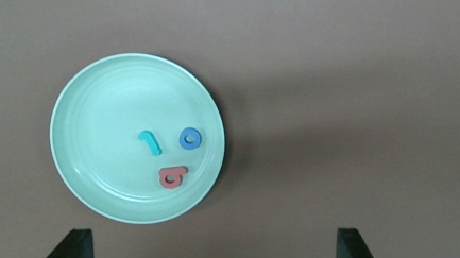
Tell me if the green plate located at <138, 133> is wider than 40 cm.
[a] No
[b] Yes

a

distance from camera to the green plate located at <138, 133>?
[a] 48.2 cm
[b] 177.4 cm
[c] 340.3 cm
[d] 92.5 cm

a

